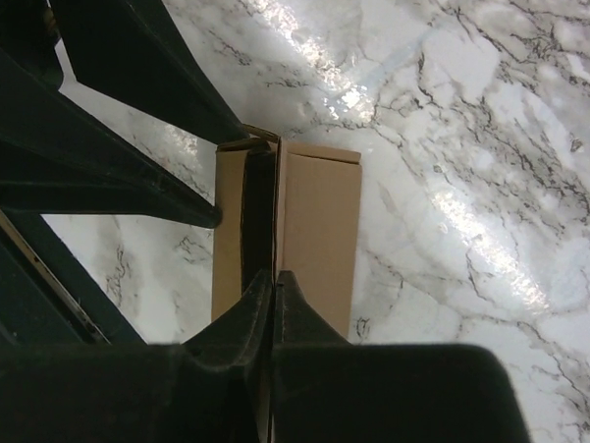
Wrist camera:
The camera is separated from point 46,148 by 3.9 in.
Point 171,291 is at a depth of 9.8 in.
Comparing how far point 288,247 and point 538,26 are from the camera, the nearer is point 288,247.
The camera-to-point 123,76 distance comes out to 5.8 in.
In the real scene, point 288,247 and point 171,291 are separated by 5.0 in, point to point.
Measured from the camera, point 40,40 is 5.3 in away.
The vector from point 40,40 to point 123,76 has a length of 1.1 in.
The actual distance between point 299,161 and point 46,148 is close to 3.5 in.
